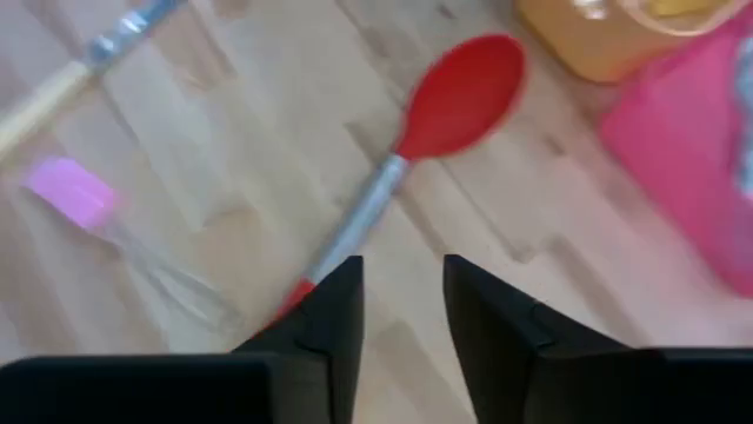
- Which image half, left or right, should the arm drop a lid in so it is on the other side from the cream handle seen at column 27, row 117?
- right
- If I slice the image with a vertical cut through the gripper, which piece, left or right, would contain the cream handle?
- left
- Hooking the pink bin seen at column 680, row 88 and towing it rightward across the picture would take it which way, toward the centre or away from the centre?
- away from the centre
